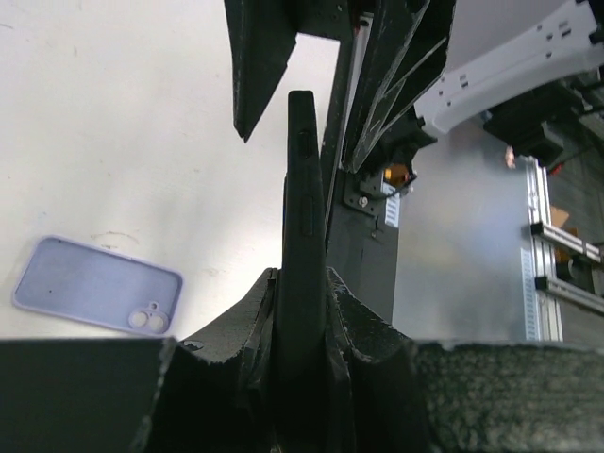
[request] Looking at this photo, is point x=262, y=226 farther from the camera than point x=42, y=328?
[reply] Yes.
[request] How much distance separates the camera from point x=75, y=226?
[reply] ~389 mm.
[request] how much deeper in the frame is point x=526, y=47 than point x=27, y=299
[reply] ~60 mm.
[request] Judging from the image, how far is point x=75, y=226 from point x=582, y=34?
[reply] ~557 mm.
[request] What distance is point x=24, y=193 from the camera at?
[reply] ~376 mm.
[request] distance camera point x=582, y=34
[reply] ~368 mm.
